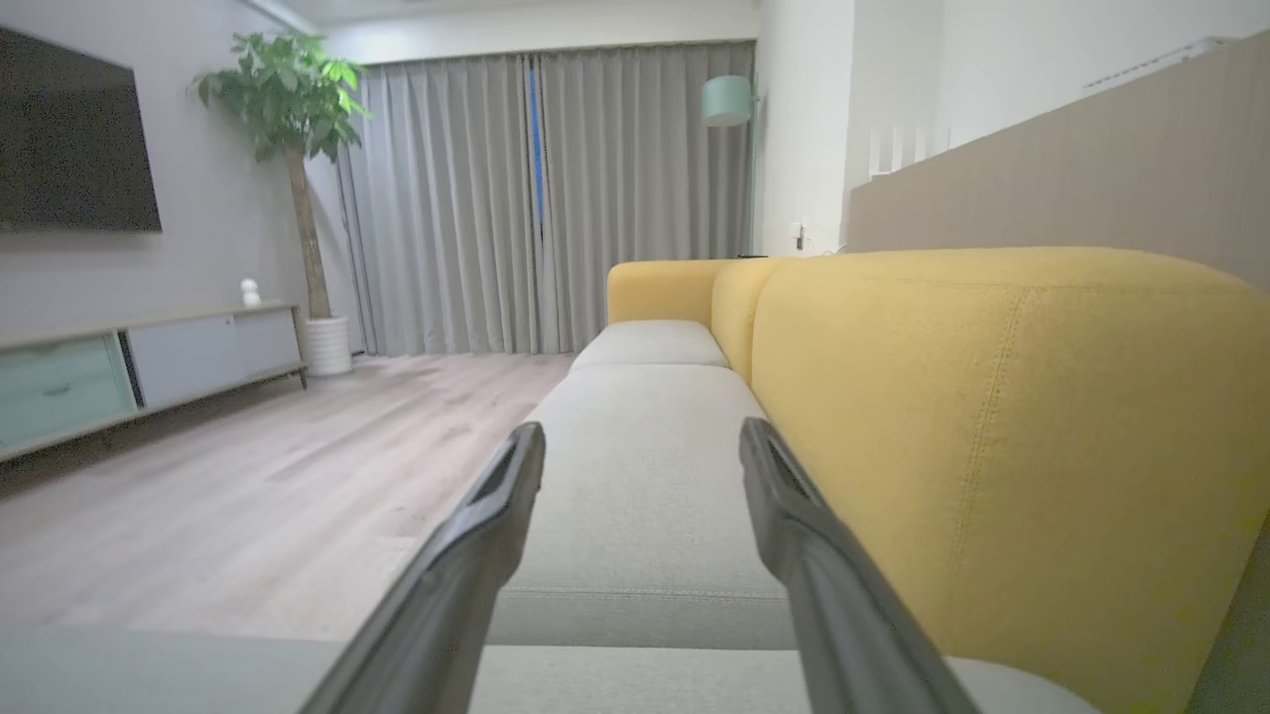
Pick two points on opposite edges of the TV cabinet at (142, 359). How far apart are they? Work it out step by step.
Real size ~ 34.6 cm
Edge pixels: (134, 324), (155, 412)
Apparent size = sqrt((155 - 134)**2 + (412 - 324)**2) = 90 px
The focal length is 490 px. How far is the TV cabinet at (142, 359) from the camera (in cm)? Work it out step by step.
Distance from the camera = focal length * real size / apparent size = 490 * 34.6 / 90 = 188.4 cm
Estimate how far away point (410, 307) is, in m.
3.649
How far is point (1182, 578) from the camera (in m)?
0.415
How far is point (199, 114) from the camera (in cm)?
238.8
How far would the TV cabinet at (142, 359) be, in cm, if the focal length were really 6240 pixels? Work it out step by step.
Distance from the camera = focal length * real size / apparent size = 6240 * 34.6 / 90 = 2398.9 cm
